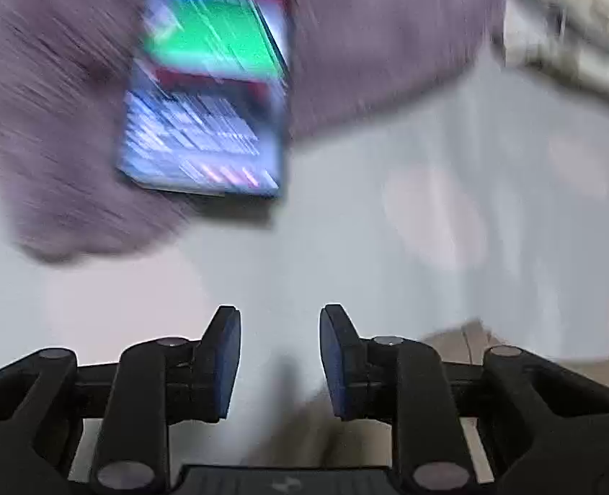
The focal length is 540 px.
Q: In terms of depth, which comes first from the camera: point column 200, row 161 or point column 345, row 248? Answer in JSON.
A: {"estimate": "point column 200, row 161"}
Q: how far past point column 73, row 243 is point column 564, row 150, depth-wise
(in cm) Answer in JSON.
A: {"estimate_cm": 18.3}
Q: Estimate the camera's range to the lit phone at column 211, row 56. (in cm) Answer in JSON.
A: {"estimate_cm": 24.5}
